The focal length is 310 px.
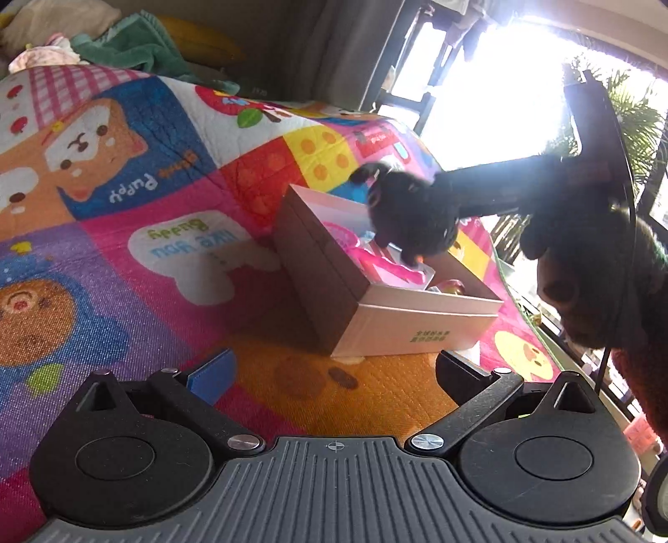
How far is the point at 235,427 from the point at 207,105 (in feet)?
1.336

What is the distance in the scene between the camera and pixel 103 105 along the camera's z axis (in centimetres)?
28.1

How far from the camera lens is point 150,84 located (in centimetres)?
31.6

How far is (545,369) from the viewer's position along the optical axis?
0.373m

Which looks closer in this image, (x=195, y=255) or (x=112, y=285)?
(x=112, y=285)

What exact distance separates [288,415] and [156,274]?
15.2 cm

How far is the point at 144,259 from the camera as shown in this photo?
0.232m

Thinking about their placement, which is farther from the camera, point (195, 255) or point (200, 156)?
point (200, 156)

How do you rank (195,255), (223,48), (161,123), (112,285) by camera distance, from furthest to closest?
(223,48)
(161,123)
(195,255)
(112,285)

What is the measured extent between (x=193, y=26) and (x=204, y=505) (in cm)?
105.7

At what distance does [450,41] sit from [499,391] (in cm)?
217.9

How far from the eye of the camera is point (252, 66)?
0.817 m

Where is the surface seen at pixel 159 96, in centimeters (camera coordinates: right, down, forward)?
(-23.4, -23.8, 31.8)

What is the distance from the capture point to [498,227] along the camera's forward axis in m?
1.731

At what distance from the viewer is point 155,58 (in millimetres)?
563

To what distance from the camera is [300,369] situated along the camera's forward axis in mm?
208

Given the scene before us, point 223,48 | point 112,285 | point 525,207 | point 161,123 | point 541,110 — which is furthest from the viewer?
point 541,110

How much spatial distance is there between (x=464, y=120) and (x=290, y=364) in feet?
8.924

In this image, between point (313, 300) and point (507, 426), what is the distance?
0.681 ft

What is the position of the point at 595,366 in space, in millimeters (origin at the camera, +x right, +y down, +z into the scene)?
(1668, 581, 1429)

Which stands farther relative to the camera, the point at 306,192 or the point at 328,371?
the point at 306,192

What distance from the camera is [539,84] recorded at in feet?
5.316

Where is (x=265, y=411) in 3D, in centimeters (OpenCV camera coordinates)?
(-4.0, 7.9, 16.7)
